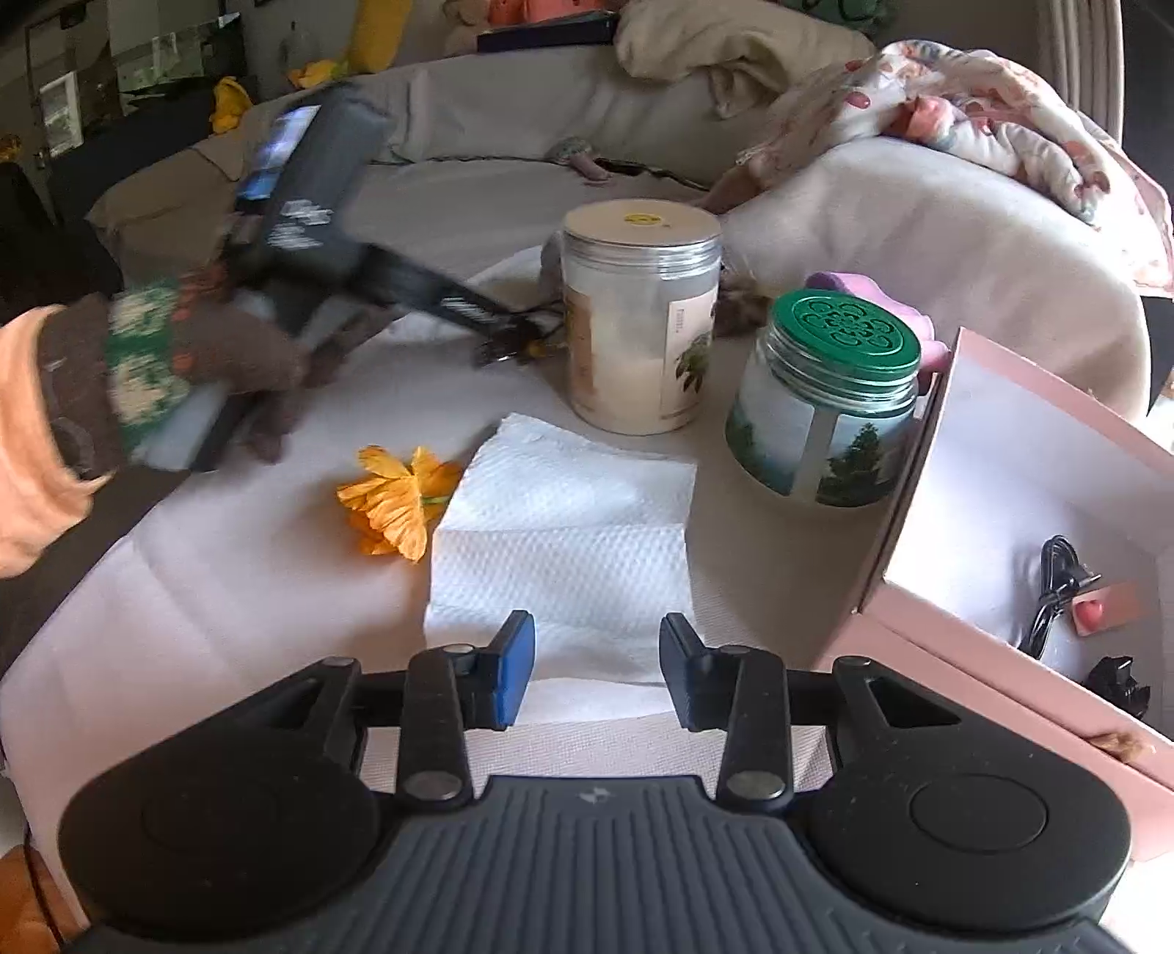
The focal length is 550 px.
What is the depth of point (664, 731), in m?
0.171
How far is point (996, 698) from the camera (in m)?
0.119
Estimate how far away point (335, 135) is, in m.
0.153
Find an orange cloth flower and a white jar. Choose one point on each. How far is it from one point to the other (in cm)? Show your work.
Orange cloth flower: at (393, 505), depth ≈ 20.5 cm
White jar: at (642, 263), depth ≈ 21.0 cm
Offset across the image ≈ 14.0 cm
Depth offset = 21.0 - 20.5 = 0.5 cm
Total distance = sqrt(offset across the image^2 + depth offset^2) = sqrt(14.0^2 + 0.5^2) = 14.0 cm
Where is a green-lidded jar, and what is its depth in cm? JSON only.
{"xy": [821, 415], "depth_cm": 19.2}
